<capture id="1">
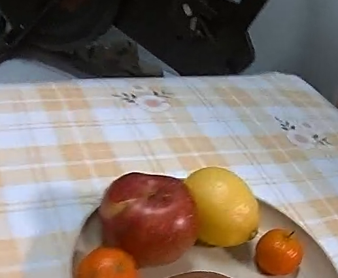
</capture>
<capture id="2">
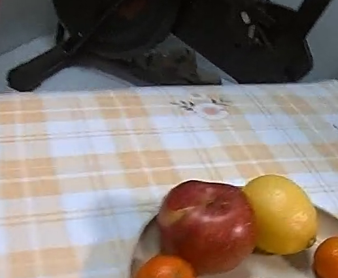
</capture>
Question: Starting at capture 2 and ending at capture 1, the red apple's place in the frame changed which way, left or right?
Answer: left

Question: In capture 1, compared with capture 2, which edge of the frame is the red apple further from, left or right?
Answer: right

